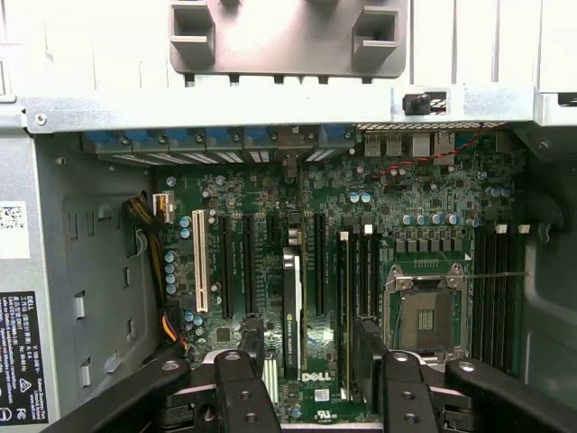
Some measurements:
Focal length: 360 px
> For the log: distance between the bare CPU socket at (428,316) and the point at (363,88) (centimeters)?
23.8
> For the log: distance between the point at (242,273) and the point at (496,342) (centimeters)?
24.0
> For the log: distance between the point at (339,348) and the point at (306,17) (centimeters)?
29.6
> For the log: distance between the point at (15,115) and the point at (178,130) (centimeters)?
6.7
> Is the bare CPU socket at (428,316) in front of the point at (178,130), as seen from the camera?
no
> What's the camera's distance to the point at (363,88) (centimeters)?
15.4
